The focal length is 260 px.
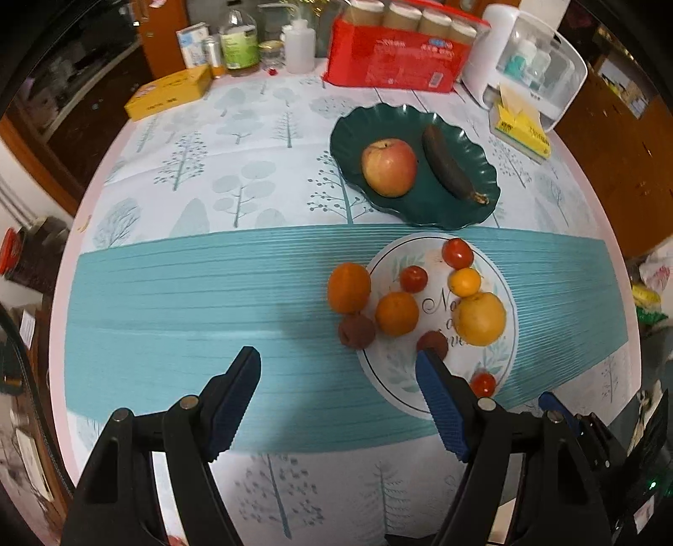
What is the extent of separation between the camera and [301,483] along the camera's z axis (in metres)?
0.188

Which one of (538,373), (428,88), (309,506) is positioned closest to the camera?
(309,506)

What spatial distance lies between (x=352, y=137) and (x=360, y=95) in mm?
160

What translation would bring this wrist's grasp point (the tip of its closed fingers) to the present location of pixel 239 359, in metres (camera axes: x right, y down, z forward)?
(-0.039, -0.004, -0.031)

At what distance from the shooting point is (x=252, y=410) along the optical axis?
0.686 feet

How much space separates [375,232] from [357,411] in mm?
185

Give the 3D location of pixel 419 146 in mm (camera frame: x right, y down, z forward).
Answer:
(122, -201, 324)

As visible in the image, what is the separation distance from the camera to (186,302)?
237mm

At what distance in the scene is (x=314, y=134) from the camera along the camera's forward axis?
1.074ft

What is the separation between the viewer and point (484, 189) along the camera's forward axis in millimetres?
297

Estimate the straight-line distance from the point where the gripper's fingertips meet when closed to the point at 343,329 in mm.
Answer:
89

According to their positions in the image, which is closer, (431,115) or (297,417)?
(297,417)

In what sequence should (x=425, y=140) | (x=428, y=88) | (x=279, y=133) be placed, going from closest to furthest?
1. (x=425, y=140)
2. (x=279, y=133)
3. (x=428, y=88)

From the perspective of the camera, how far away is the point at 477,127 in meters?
0.381

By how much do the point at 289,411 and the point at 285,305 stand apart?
0.330 ft

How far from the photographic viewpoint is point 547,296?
27.0cm

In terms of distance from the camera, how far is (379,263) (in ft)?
0.870

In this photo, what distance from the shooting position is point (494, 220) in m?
0.300

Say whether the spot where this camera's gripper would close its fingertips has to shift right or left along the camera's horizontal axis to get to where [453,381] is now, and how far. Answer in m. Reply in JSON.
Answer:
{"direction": "right", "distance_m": 0.044}

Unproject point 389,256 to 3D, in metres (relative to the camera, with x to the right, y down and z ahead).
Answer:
(0.058, -0.030, 0.269)

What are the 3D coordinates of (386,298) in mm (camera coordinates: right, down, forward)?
(45, 12, 224)

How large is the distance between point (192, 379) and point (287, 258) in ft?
0.512

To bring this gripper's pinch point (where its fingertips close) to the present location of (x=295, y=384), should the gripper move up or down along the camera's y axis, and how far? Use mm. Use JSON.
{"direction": "down", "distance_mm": 56}

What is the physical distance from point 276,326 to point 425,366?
0.540 ft

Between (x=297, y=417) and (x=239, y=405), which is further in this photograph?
(x=297, y=417)

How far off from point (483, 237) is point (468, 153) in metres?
0.146

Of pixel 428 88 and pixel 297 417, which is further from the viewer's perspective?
pixel 428 88
